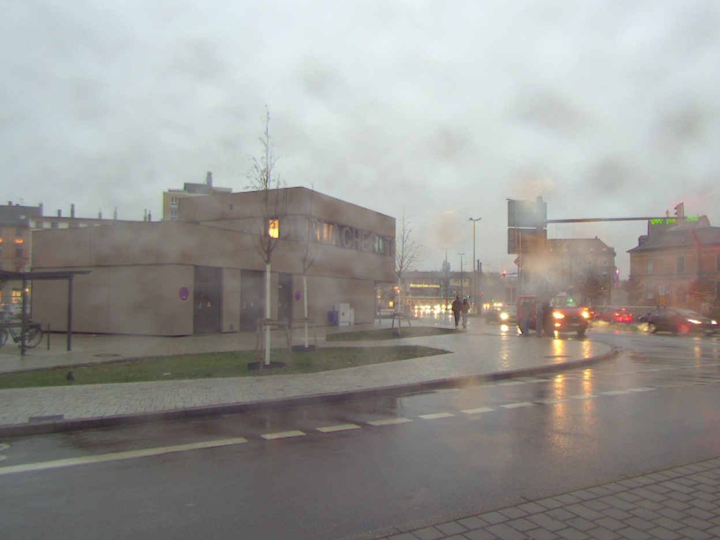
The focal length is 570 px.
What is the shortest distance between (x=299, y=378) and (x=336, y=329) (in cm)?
1759

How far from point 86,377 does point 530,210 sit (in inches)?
799

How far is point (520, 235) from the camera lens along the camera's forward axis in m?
25.9

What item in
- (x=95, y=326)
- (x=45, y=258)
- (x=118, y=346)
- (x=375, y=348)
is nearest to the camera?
(x=375, y=348)

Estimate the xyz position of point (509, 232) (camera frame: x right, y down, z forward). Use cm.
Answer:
(687, -164, 2583)

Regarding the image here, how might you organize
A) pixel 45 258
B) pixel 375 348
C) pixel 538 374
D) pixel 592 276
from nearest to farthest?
pixel 538 374, pixel 375 348, pixel 45 258, pixel 592 276

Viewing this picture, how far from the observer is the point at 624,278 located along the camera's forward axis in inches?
2310

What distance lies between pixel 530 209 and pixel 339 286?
13676 millimetres

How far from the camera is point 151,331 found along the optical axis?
76.7ft

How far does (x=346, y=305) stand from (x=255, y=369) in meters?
23.4

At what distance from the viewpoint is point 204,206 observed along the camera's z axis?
34665 mm

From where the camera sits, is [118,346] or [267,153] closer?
[267,153]

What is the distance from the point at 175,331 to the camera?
23566mm

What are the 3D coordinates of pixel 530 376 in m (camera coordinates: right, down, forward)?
(3.29, 1.96, 10.71)

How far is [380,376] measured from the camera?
1012 cm

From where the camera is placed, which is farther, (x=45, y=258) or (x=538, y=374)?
(x=45, y=258)

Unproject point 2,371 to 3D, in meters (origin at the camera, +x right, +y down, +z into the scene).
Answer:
(-8.28, 2.26, 13.50)

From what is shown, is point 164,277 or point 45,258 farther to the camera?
point 45,258

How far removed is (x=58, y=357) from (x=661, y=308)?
5696cm

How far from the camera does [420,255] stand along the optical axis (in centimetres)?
2619

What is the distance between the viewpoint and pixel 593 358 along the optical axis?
14063 mm

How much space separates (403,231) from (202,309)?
9.51m

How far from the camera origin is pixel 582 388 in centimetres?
882
